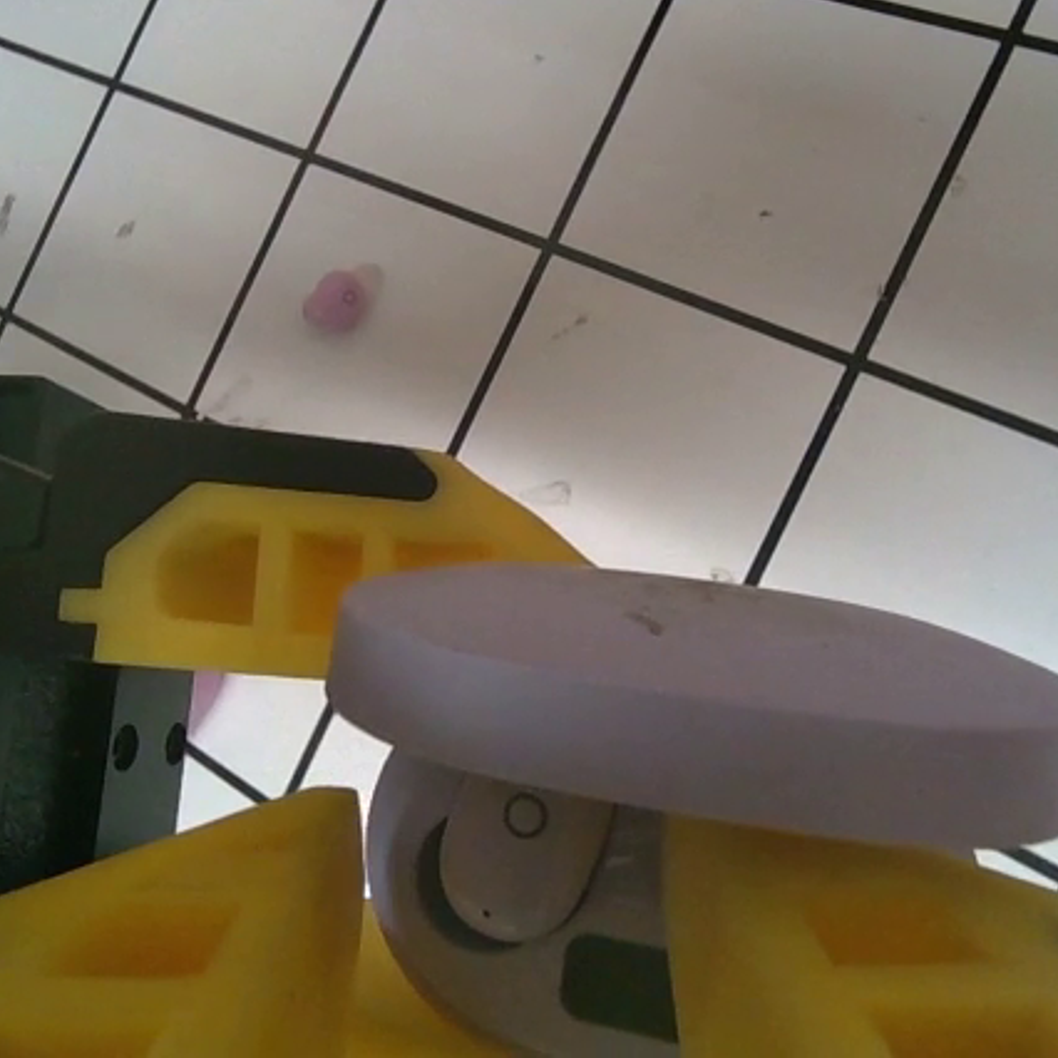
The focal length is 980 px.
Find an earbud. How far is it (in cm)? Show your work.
Pixel: (525, 860)
Endpoints: (442, 849), (588, 878)
Apparent span = √((588 − 442)² + (878 − 849)²) = 149 px
Actual span ≈ 1.4 cm
Distance from the camera = focal length × actual span / apparent span = 980 × 1.4 / 149 = 9.2 cm
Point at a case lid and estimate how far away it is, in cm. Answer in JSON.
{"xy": [704, 699], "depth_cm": 6.2}
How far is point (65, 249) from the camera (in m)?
0.38
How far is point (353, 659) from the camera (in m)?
0.07
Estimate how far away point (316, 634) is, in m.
0.10
